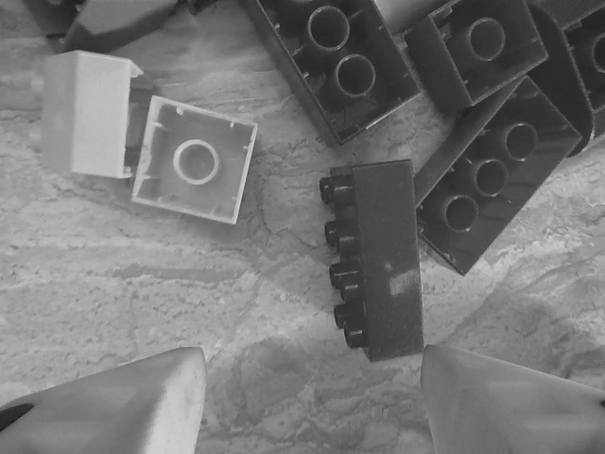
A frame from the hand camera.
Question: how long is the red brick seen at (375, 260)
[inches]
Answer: Around 2.5 inches

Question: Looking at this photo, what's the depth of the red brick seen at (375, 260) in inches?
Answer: Around 4.5 inches

